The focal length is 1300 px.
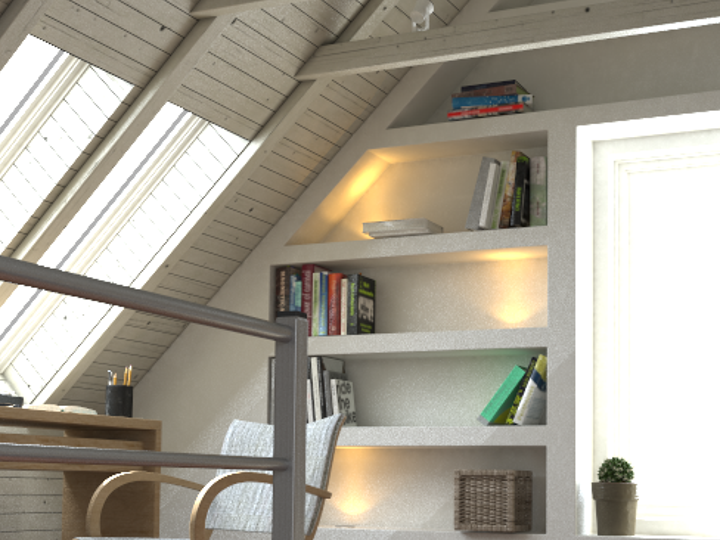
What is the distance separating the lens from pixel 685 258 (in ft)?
14.5

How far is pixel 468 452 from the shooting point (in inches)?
176

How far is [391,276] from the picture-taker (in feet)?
15.5

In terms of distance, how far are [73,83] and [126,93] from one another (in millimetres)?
187

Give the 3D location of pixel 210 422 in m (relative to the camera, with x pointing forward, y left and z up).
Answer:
(4.71, 0.55, -0.56)

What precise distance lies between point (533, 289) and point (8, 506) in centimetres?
194

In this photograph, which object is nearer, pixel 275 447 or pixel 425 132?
pixel 275 447

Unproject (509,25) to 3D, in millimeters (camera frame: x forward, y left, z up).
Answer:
(3860, -434, 702)

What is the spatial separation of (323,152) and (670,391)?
1.45 metres

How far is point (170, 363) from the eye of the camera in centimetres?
482

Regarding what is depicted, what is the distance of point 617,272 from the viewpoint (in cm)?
444

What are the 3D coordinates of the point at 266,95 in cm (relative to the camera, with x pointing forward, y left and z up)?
(412, 29, 54)

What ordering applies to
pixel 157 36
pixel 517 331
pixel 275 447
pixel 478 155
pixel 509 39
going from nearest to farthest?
pixel 275 447 → pixel 157 36 → pixel 509 39 → pixel 517 331 → pixel 478 155

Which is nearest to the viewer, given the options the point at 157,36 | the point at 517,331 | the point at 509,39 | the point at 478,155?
the point at 157,36

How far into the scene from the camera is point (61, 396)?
14.7 ft

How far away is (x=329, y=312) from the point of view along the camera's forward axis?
181 inches

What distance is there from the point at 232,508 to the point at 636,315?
1648 mm

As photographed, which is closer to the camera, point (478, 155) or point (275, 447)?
point (275, 447)

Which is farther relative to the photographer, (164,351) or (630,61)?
(164,351)

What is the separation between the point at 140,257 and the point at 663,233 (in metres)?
1.77

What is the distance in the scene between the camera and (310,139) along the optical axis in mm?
4471

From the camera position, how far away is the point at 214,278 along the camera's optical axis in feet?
15.4

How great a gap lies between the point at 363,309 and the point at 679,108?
1.26m
